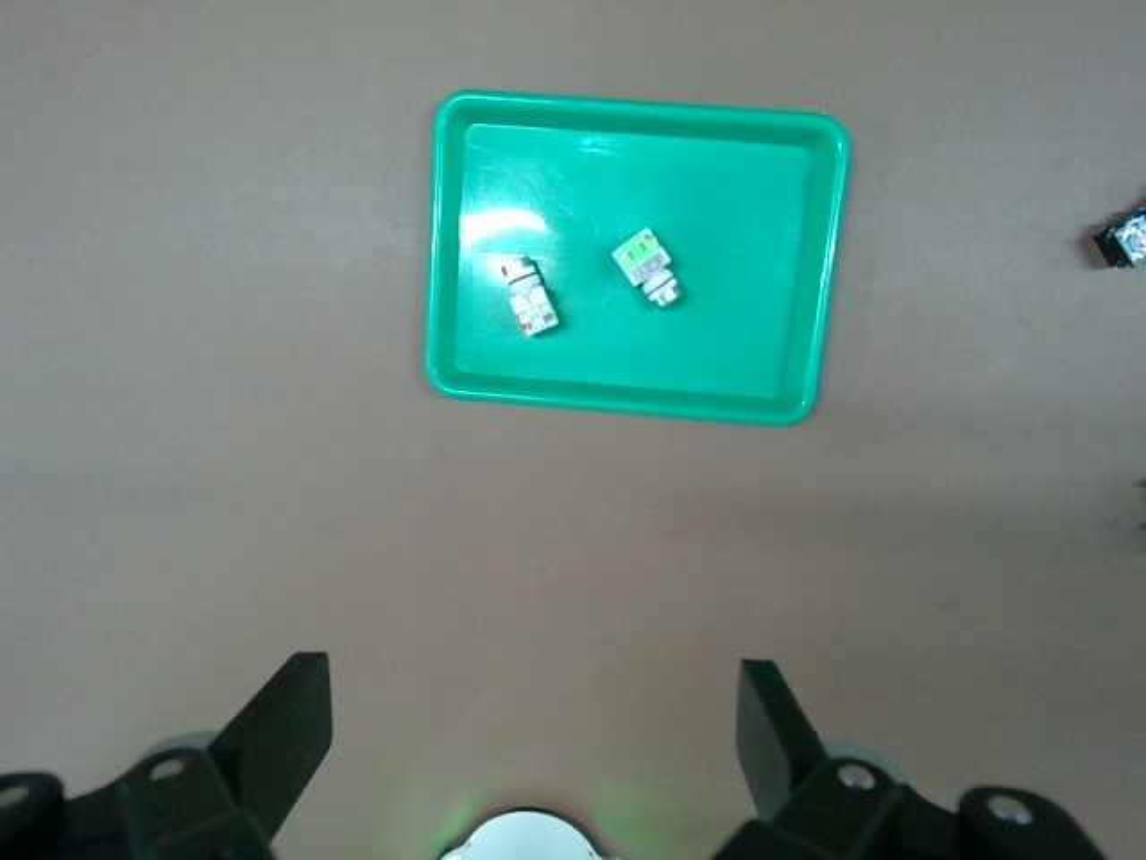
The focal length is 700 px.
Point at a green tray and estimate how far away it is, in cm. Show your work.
Position in the image: (550, 180)
Endpoints: (431, 239), (831, 272)
Apparent size = √((831 − 431)² + (272 − 239)²) = 401 px
Physical size ≈ 33.5 cm
Depth = focal length × physical size ÷ apparent size = 700 × 33.5 ÷ 401 = 58.5 cm
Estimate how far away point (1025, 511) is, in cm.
62.5
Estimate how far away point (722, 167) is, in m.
0.581
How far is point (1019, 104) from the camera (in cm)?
56.0
